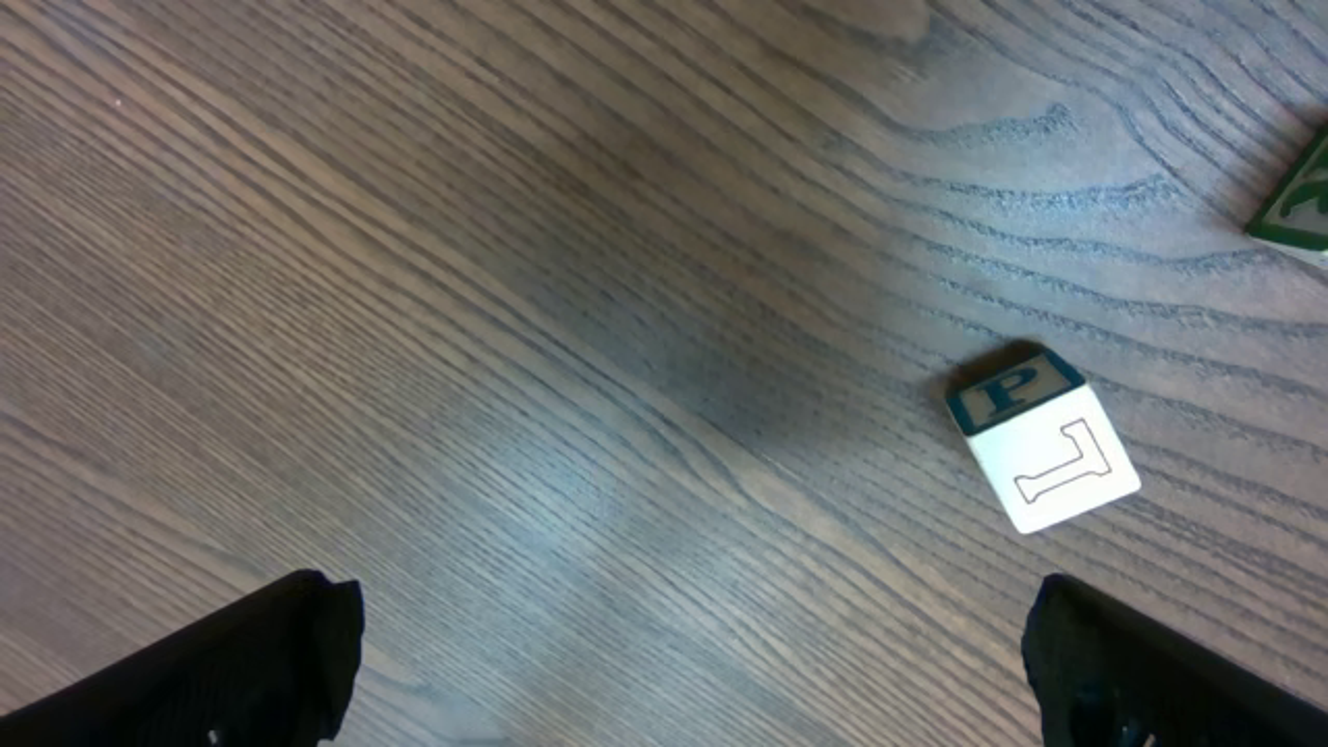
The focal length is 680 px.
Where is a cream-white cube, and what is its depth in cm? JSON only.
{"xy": [1044, 443], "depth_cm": 15.7}
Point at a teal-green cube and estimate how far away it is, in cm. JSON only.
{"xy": [1289, 225], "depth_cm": 14.6}
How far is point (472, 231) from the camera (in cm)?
20.1
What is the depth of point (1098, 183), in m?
0.165
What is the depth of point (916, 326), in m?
0.185
